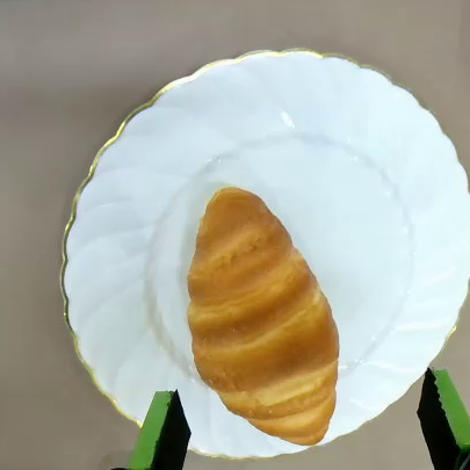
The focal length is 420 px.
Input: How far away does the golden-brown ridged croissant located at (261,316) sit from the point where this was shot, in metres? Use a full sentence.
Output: The z-distance from the camera to the golden-brown ridged croissant located at (261,316) is 0.178 m.
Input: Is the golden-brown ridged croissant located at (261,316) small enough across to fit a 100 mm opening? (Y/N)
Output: Y.
